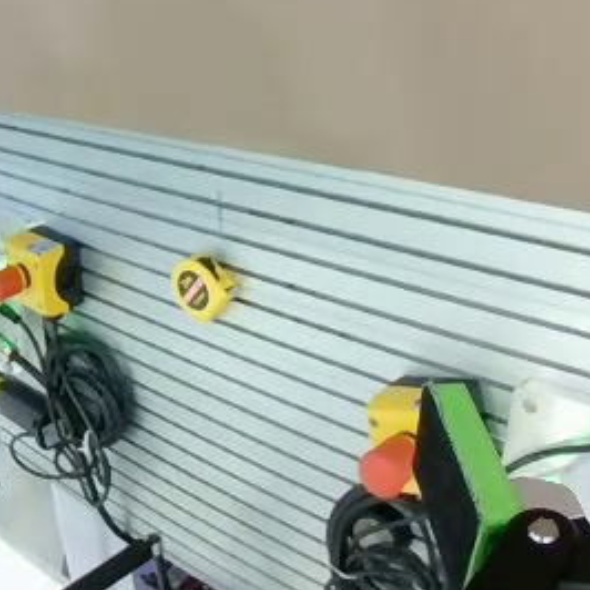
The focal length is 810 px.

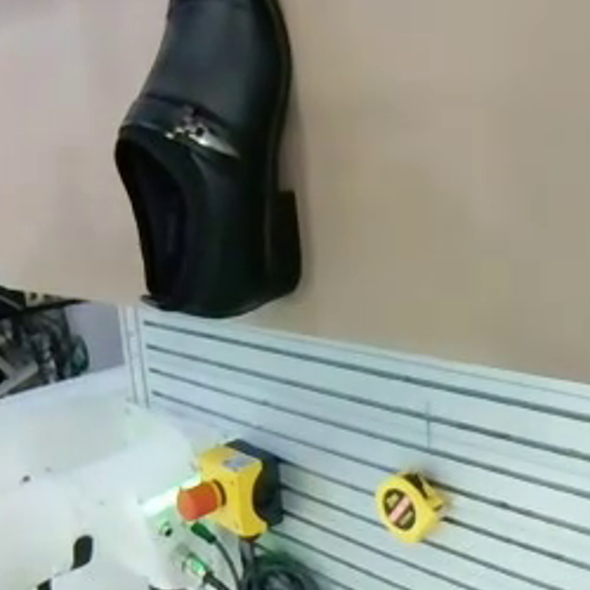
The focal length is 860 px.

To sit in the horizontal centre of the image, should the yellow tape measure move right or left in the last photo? Left.
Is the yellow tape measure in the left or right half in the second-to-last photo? Left.
